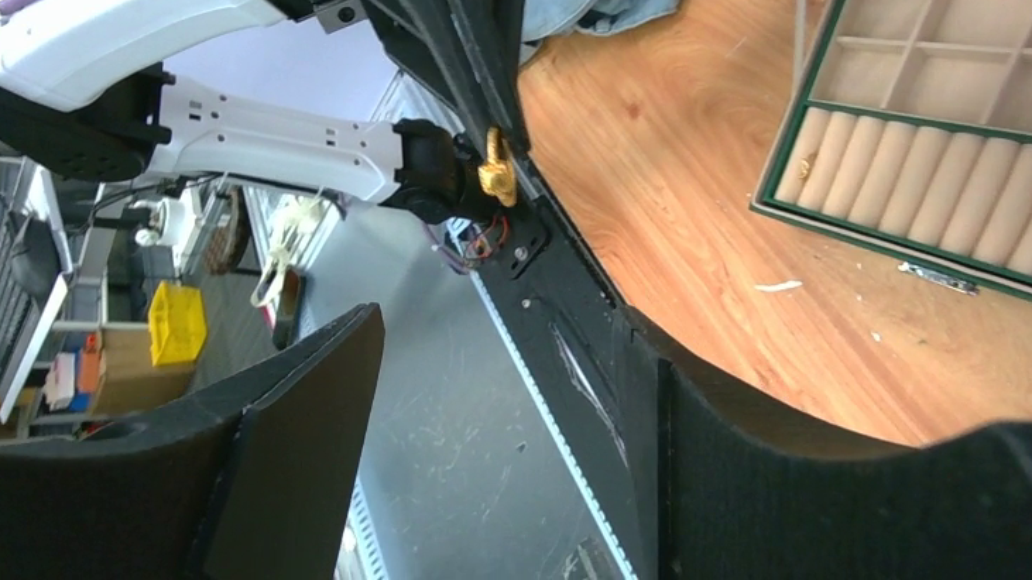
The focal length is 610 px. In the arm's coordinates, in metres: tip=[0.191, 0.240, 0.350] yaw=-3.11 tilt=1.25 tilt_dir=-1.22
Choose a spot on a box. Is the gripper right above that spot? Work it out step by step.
Box: pixel (945, 162)
Where the gripper would land: (883, 364)
Gap right in the picture ≈ 0.059 m
Gap up in the picture ≈ 0.103 m
Picture right, in the arm's axes = (cos(yaw), sin(yaw)) = (cos(-3.11), sin(-3.11)) = (-1.000, -0.032)
Picture up, in the arm's axes = (-sin(yaw), cos(yaw)) = (0.032, -1.000)
Move = gap right × picture right + gap up × picture up = 0.059 × (-1.000, -0.032) + 0.103 × (0.032, -1.000) = (-0.056, -0.105) m
New position = tip + move = (0.191, 0.240) + (-0.056, -0.105) = (0.135, 0.135) m
Distance to move = √((-0.056)² + (-0.105)²) = 0.119 m
Lined up (within 0.02 m)? 0.119 ≥ 0.02, so no
